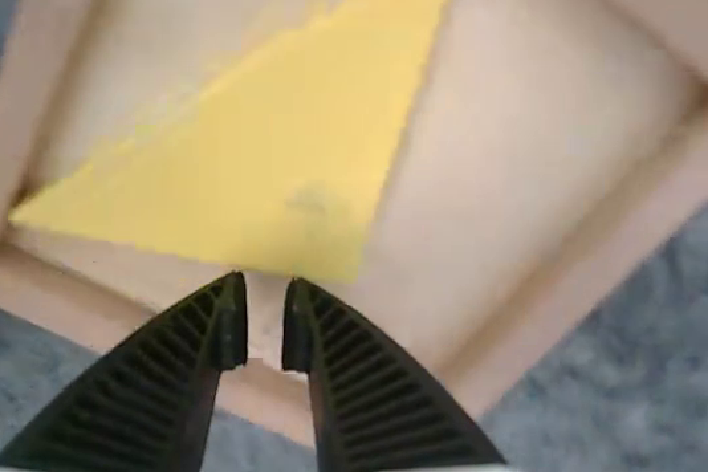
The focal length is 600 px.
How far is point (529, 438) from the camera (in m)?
0.15
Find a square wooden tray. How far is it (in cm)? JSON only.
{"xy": [553, 158], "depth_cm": 11.4}
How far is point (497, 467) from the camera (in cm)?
7.8
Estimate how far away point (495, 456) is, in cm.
8.0
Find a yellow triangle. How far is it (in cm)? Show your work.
Position in the image: (267, 178)
Edge pixels: (233, 67), (359, 258)
Size in pixels = sqrt((359 - 233)^2 + (258 - 67)^2) = 229 px
Physical size ≈ 4.7 cm
Depth = focal length * physical size / size in pixels = 600 * 4.7 / 229 = 12.3 cm
